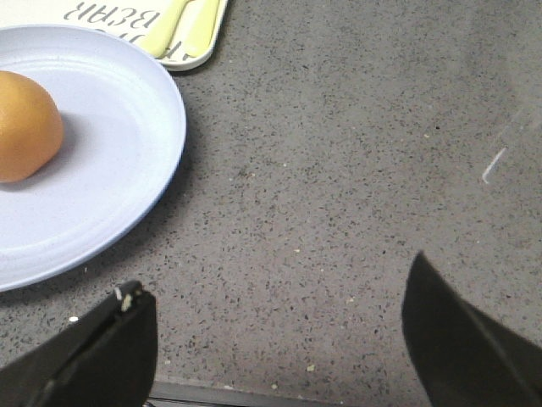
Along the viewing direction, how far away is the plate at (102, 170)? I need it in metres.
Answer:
0.300 m.
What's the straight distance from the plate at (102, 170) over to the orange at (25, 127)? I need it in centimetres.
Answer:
5.8 cm.
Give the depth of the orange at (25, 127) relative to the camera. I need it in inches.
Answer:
10.0 in.
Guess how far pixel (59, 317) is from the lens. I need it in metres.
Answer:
0.243 m.
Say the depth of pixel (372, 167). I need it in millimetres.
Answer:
318 mm.
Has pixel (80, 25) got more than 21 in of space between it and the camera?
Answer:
No.
